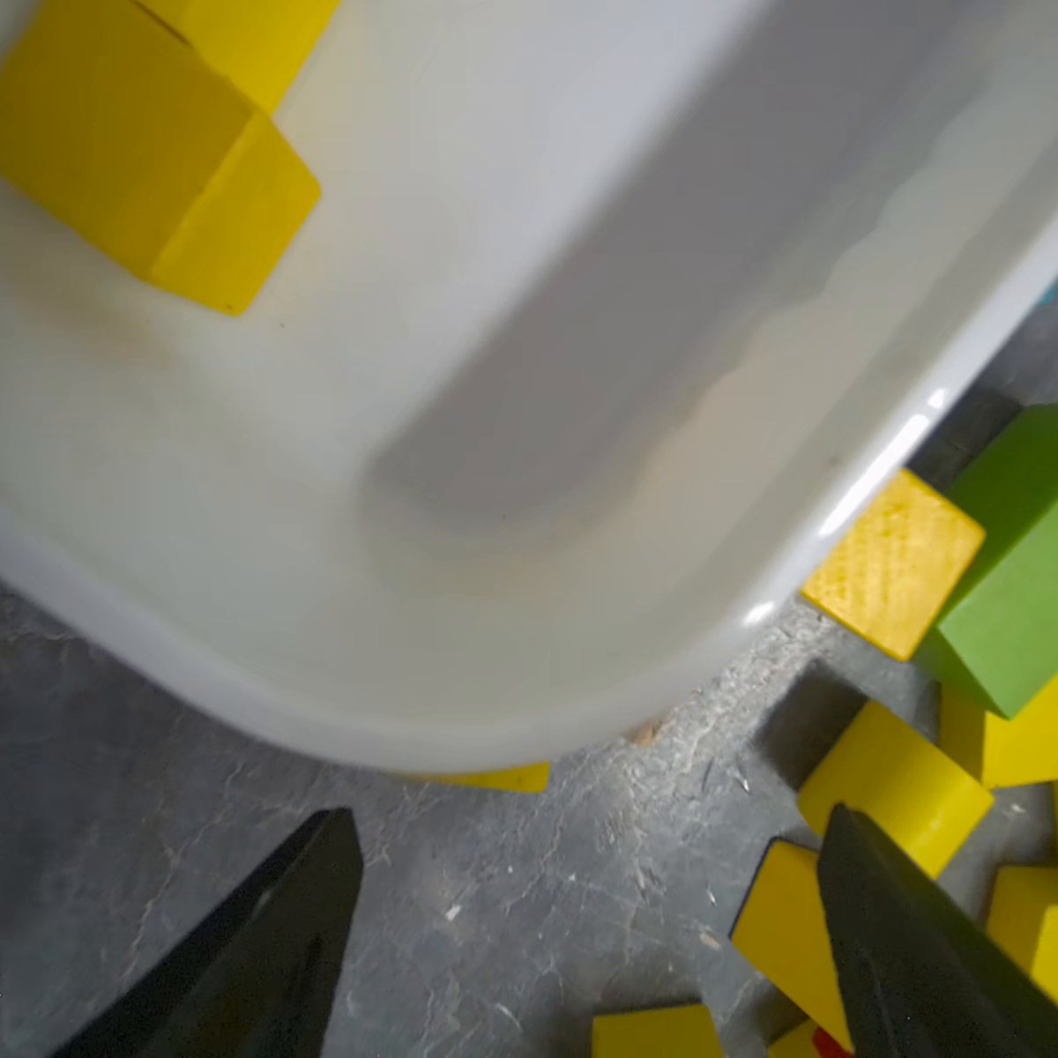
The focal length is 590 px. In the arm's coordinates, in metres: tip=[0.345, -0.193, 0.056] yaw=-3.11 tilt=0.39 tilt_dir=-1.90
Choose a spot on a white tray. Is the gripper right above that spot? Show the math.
White tray: at (434, 509)
Spot straight below the gripper: (560, 726)
Error right in the image ~ -0.026 m
Error up in the image ~ 0.049 m
Image right, in the arm's axes = (cos(yaw), sin(yaw)) = (cos(-3.11), sin(-3.11)) = (-1.000, -0.032)
Image up, in the arm's axes = (-sin(yaw), cos(yaw)) = (0.032, -1.000)
Move = error right * image right + error up * image up = -0.026 * (-1.000, -0.032) + 0.049 * (0.032, -1.000) = (0.028, -0.048) m
New position = tip + move = (0.345, -0.193) + (0.028, -0.048) = (0.373, -0.241) m
Length of the move = sqrt(0.028**2 + (-0.048)**2) = 0.056 m
Lined up (within 0.02 m)? 0.056 >= 0.02, so no
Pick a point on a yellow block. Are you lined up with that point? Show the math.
Yellow block: at (887, 578)
Spot straight below the gripper: (560, 726)
Error right in the image ~ 0.060 m
Error up in the image ~ 0.036 m
Image right, in the arm's axes = (cos(yaw), sin(yaw)) = (cos(-3.11), sin(-3.11)) = (-1.000, -0.032)
Image up, in the arm's axes = (-sin(yaw), cos(yaw)) = (0.032, -1.000)
Move = error right * image right + error up * image up = 0.060 * (-1.000, -0.032) + 0.036 * (0.032, -1.000) = (-0.059, -0.038) m
New position = tip + move = (0.345, -0.193) + (-0.059, -0.038) = (0.286, -0.231) m
Length of the move = sqrt((-0.059)**2 + (-0.038)**2) = 0.070 m
Lined up (within 0.02 m)? 0.070 >= 0.02, so no
